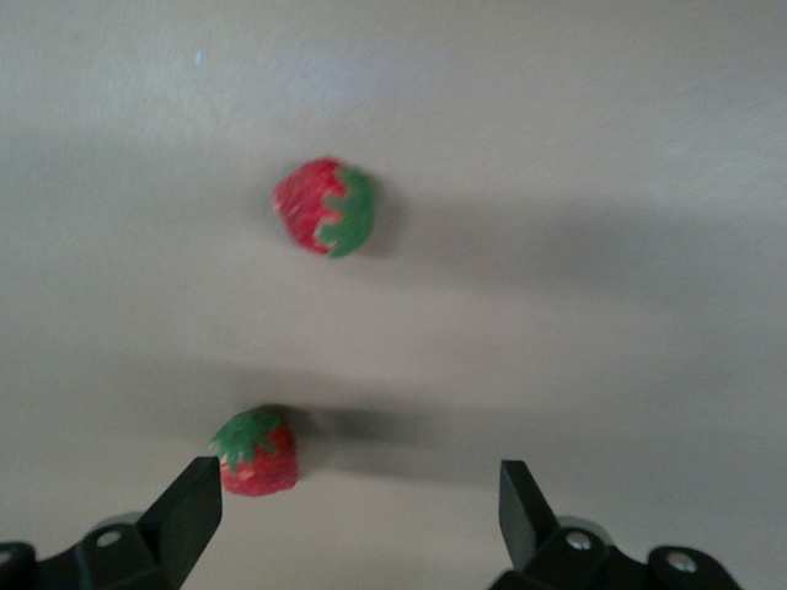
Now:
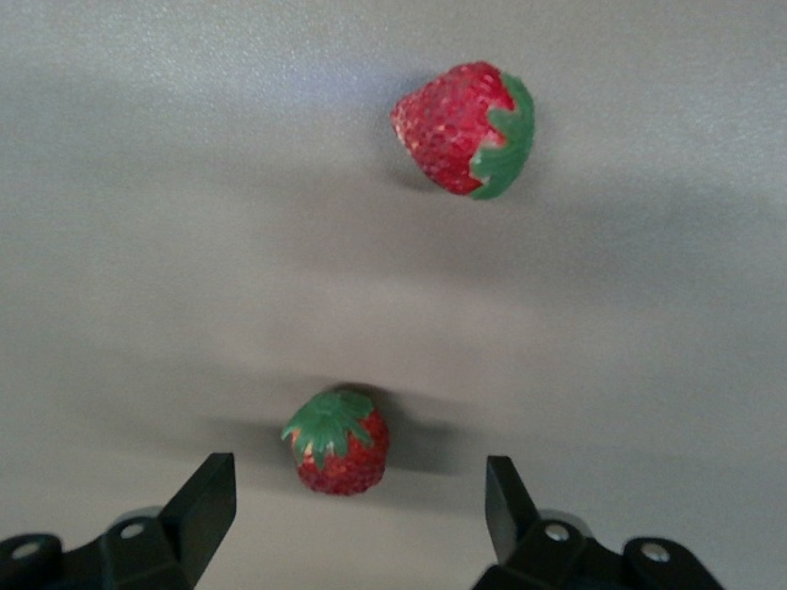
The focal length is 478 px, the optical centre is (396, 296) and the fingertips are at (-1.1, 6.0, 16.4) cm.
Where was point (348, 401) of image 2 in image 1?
[258, 417]
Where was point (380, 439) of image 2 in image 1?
[286, 447]
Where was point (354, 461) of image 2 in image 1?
[261, 467]
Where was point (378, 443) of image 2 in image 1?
[283, 450]
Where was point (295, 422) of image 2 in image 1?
[217, 437]
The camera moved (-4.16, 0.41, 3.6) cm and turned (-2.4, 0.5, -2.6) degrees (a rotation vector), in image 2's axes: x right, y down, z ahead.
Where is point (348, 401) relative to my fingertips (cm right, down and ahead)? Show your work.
In image 1: (258, 417)
Lens distortion: small
Without the rotation = (258, 417) rotated by (2.4, -0.5, 2.6) degrees = (250, 390)
Parallax in x = 250 - 348 = -98 px
Pixels from centre = 250 - 396 = -146 px
Depth = (focal length × move right - pixels from centre × move ahead) / parallax = (478 × (-4.16) - (-146) × 3.6) / (-98) = (-1988.48 - (-525.6)) / (-98) = -1462.88 / (-98) = 14.9 cm
Right of the camera = (x - centre x) × depth / focal length = (348 - 396) × 14.9 / 478 = -1.5 cm
Down from the camera = (y - centre y) × depth / focal length = (401 - 296) × 14.9 / 478 = 3.3 cm
From the fingertips = (right, down, depth) - fingertips = (-1.5, 3.3, 14.9) - (-1.1, 6.0, 16.4) = (-0.4, -2.7, -1.5) cm
Would closing now pinch that exact spot? no
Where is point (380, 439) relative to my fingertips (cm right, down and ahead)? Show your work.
In image 1: (286, 447)
Lens distortion: small
Without the rotation = (286, 447) rotated by (2.4, -0.5, 2.6) degrees = (277, 420)
Parallax in x = 277 - 380 = -103 px
Pixels from centre = 277 - 396 = -119 px
Depth = (focal length × move right - pixels from centre × move ahead) / parallax = (478 × (-4.16) - (-119) × 3.6) / (-103) = (-1988.48 - (-428.4)) / (-103) = -1560.08 / (-103) = 15.1 cm
Right of the camera = (x - centre x) × depth / focal length = (380 - 396) × 15.1 / 478 = -0.5 cm
Down from the camera = (y - centre y) × depth / focal length = (439 - 296) × 15.1 / 478 = 4.5 cm
From the fingertips = (right, down, depth) - fingertips = (-0.5, 4.5, 15.1) - (-1.1, 6.0, 16.4) = (0.6, -1.5, -1.3) cm
Would closing now pinch that exact spot? maybe
